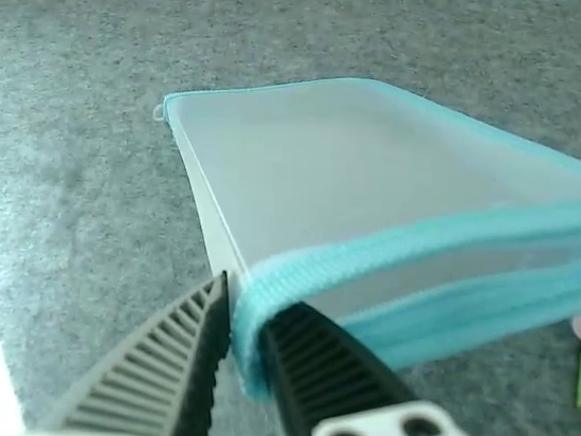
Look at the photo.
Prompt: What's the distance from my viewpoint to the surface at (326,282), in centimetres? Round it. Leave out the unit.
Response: 11

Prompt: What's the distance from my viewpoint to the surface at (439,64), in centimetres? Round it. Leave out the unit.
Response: 33

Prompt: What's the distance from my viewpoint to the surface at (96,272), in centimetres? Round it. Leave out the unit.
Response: 24

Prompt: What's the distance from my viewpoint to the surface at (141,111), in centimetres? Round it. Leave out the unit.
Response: 30

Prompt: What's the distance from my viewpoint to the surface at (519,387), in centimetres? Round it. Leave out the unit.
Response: 21

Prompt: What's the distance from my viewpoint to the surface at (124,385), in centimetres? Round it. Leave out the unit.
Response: 9

